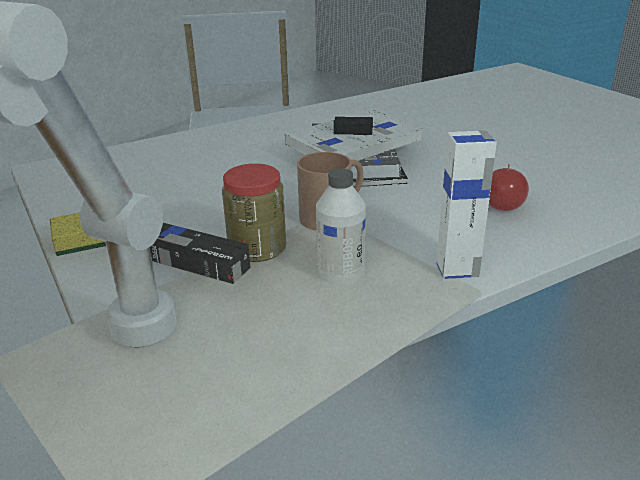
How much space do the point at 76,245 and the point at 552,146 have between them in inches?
33.64

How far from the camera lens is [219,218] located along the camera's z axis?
0.98 metres

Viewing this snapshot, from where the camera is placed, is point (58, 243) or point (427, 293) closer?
point (427, 293)

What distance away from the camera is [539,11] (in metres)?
1.96

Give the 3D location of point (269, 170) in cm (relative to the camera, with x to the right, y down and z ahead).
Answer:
(-6.7, -9.2, 84.6)

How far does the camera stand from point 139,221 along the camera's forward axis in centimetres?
64.8

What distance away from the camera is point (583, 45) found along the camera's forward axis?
2.01 meters

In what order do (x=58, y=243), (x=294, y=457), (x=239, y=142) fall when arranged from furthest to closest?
(x=294, y=457) → (x=239, y=142) → (x=58, y=243)

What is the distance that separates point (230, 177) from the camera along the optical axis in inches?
32.64

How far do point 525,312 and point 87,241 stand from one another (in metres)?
1.71

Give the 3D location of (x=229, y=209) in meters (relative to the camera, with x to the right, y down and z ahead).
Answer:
(-0.118, -0.040, 0.830)

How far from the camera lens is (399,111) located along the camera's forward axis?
1.38 m

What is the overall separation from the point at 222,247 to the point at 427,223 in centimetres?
31.4

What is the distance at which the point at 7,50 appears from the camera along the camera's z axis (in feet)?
1.56

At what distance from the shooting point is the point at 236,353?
2.305 ft

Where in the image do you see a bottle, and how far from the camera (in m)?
(340, 230), 0.773 m

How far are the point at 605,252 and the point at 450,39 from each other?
6.273ft

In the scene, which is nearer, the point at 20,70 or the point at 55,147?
the point at 20,70
